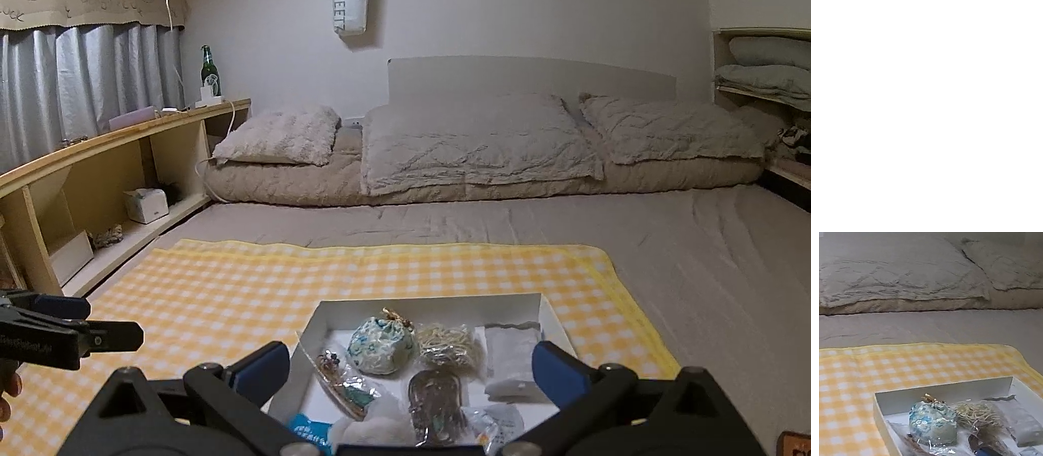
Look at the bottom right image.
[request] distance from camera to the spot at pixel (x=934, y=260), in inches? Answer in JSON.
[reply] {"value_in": 46.7}
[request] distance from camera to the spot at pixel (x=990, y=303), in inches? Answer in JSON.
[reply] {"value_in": 48.3}
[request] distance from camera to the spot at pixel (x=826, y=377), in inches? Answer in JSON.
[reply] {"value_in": 22.6}
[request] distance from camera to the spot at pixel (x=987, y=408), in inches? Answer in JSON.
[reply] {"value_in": 19.8}
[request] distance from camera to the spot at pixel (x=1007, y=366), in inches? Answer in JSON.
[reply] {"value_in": 30.2}
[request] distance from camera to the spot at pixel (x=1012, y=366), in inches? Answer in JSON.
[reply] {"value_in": 30.3}
